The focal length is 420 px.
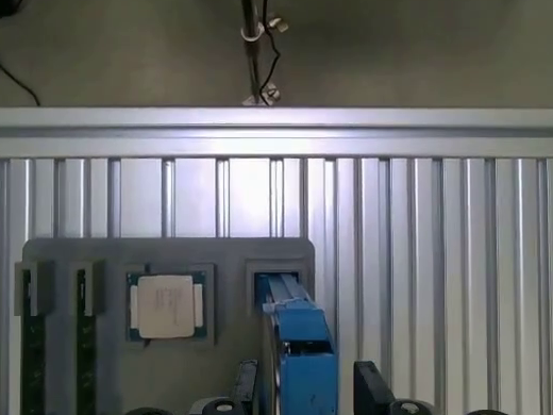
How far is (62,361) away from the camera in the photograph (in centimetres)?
28.7

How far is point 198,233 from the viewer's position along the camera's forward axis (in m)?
0.303

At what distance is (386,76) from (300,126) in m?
0.973

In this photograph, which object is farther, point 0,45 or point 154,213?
point 0,45

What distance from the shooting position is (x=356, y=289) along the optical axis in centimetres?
30.7

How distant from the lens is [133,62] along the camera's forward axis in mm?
1158

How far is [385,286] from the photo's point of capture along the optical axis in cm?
30.7

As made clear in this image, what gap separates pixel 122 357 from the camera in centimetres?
28.9

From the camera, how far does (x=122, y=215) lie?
30.2 centimetres

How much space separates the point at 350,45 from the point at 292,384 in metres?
1.181

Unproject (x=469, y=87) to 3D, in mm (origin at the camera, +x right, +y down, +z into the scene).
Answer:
(553, -343, 1197)

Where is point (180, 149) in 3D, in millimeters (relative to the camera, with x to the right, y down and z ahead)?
(-70, -42, 305)

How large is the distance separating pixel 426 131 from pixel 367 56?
956 millimetres

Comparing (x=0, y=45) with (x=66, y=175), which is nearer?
(x=66, y=175)

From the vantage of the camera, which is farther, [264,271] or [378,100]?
[378,100]

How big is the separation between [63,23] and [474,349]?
4.197 ft

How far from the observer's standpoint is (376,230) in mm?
308

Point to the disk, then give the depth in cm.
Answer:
(301, 359), 14.3 cm
